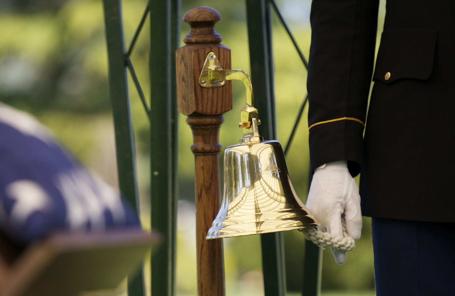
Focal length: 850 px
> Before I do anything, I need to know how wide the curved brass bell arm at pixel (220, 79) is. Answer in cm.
8.6 cm
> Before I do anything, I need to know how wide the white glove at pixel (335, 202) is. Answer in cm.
9.2 cm
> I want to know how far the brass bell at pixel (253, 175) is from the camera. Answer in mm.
1473 mm
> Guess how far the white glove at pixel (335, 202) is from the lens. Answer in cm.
144.5 cm
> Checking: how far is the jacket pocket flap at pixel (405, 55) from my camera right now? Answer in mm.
1440 mm
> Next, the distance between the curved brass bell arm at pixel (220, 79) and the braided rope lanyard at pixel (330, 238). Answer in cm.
35.7 cm
